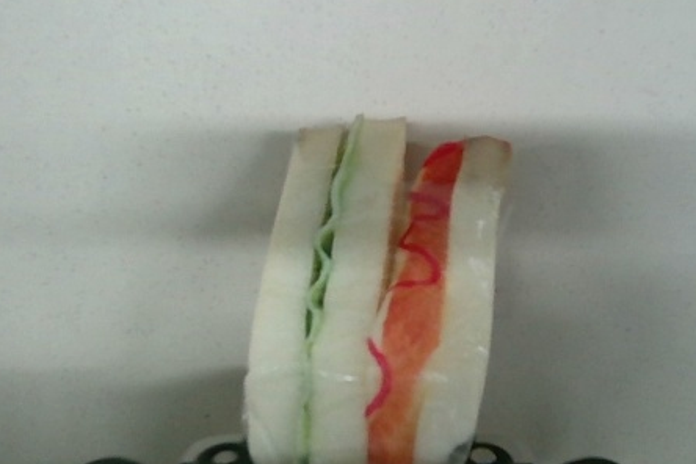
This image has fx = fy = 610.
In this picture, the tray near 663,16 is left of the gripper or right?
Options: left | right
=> right
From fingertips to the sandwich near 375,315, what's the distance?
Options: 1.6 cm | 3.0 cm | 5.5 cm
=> 5.5 cm
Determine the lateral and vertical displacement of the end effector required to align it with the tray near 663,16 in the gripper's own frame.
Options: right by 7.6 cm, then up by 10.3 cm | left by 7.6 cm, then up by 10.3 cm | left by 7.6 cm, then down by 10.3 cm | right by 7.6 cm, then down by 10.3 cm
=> right by 7.6 cm, then up by 10.3 cm
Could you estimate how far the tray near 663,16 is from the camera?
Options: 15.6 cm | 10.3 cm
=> 15.6 cm
